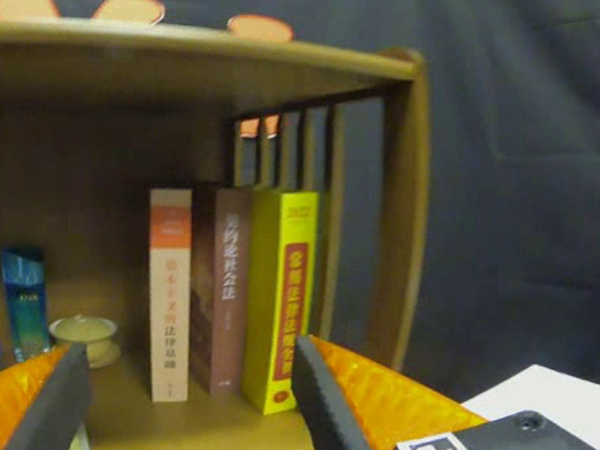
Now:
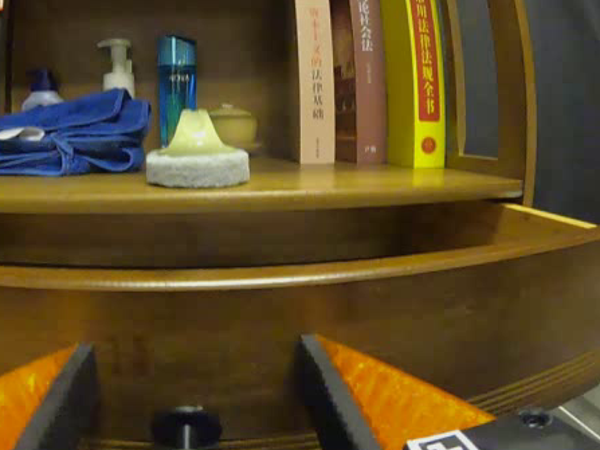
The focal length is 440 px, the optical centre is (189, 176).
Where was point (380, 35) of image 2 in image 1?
[245, 284]
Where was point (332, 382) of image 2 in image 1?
on the gripper
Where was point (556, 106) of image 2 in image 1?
[440, 218]
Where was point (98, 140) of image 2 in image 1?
out of view
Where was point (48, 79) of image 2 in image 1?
out of view
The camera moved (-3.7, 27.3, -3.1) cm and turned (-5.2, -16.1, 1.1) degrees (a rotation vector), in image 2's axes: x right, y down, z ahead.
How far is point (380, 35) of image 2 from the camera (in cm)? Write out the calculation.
Same point in image 1: (245, 284)
Lens distortion: too large to triangulate
Depth ≈ 45.5 cm
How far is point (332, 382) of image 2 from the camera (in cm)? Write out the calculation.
Same point in image 1: it moves with the camera, so can't triangulate
Depth ≈ 10.9 cm
